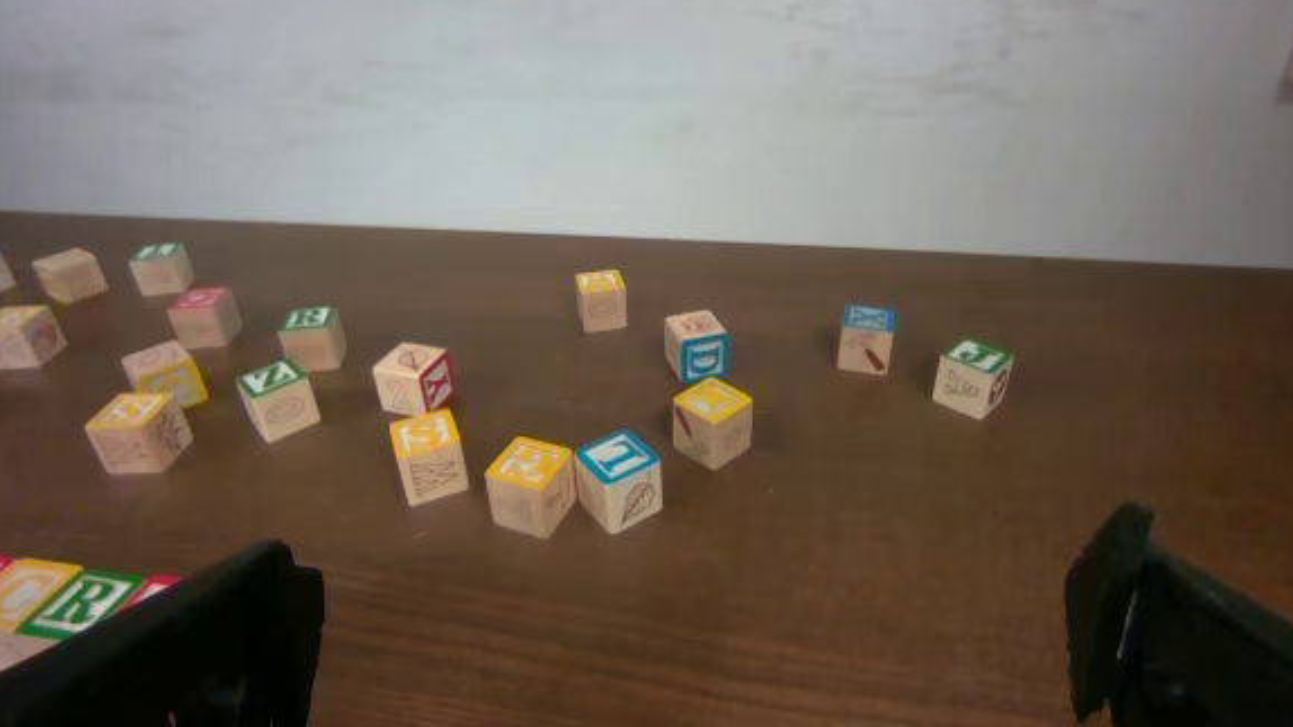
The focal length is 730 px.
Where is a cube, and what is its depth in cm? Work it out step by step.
Location: (616, 464)
Edge pixels: (599, 439), (640, 521)
Apparent span = √((640 − 599)² + (521 − 439)²) = 92 px
Real span ≈ 4.3 cm
Distance from the camera = focal length × real span ÷ apparent span = 730 × 4.3 ÷ 92 = 34.1 cm
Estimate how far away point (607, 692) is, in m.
0.267
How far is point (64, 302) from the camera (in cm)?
56.2
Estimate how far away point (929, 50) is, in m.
0.536
